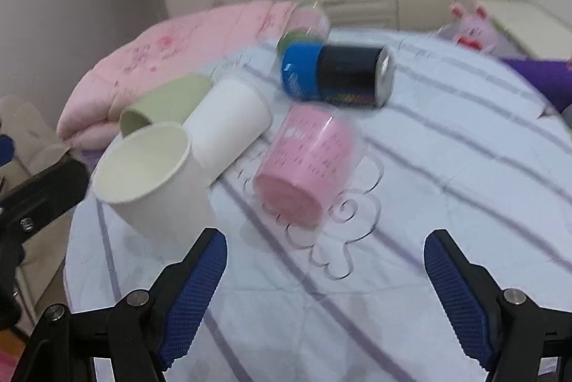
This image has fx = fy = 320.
Would someone who claims the white cup at x=148, y=197 lies right of the image centre be mistaken? Return JSON.

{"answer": "yes"}

Would choosing the pink cup at x=308, y=164 be an error if the request was for whichever of the pink cup at x=308, y=164 and the white cup at x=148, y=197 is further right in the image? Return JSON.

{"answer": "no"}

